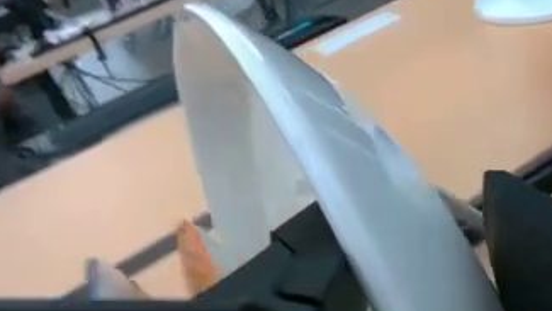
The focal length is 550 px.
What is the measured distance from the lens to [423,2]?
1.090 m

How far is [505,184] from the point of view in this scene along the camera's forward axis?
0.090 m

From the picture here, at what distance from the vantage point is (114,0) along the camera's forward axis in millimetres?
2398

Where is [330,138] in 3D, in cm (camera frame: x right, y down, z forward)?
(0.9, -0.3, 8.7)

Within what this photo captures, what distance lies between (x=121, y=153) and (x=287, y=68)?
91.3cm

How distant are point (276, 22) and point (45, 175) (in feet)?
5.663

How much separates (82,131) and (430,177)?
78.36 inches

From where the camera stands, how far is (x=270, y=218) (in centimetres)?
19.8

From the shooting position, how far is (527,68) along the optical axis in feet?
2.114

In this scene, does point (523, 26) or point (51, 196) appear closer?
point (523, 26)

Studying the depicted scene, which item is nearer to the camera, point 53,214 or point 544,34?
point 544,34

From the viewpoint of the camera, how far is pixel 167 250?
62.1cm

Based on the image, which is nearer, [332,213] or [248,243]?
[332,213]

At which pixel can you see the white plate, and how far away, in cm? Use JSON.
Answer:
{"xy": [323, 199], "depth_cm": 8.0}

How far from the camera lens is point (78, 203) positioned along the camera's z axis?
856mm

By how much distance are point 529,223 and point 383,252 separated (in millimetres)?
22

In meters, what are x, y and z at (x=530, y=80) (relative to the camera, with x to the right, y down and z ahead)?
(0.304, -0.088, 0.613)

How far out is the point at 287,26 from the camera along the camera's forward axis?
2.353 metres
